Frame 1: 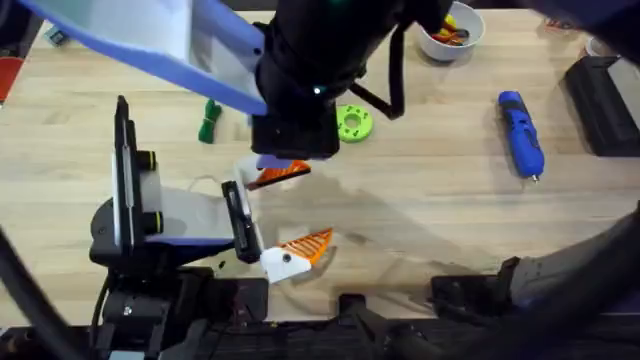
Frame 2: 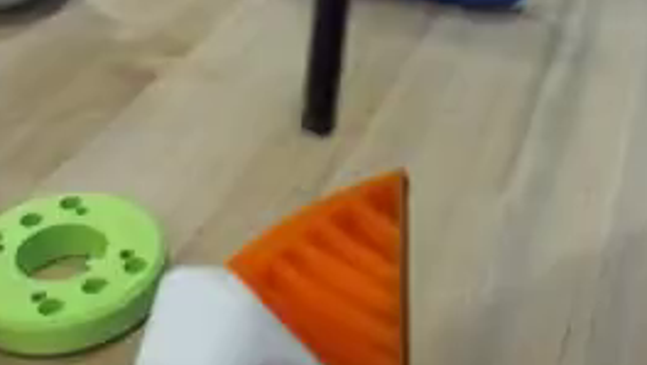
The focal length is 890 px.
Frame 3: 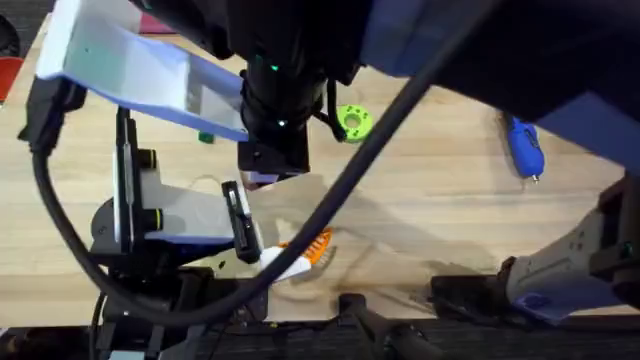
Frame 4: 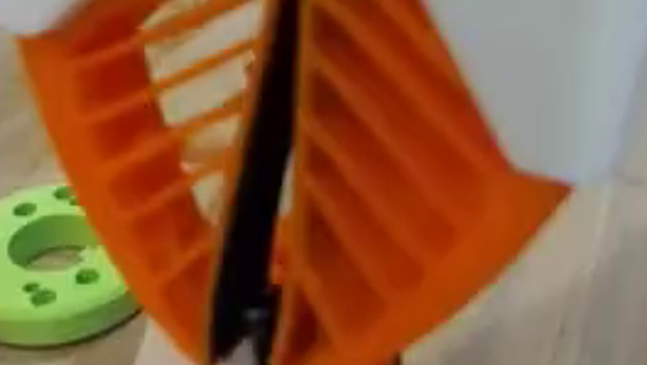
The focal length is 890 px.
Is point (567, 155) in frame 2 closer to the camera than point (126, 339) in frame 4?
No
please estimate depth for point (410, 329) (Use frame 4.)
14.2 centimetres
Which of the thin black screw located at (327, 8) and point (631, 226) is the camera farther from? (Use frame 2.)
Point (631, 226)
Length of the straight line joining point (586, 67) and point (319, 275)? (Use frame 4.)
5.7 centimetres
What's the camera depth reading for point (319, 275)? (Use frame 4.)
14.5 centimetres
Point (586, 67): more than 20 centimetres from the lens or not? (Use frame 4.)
No
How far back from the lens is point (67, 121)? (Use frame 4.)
15.0 centimetres
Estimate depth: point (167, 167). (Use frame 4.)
15.8 centimetres
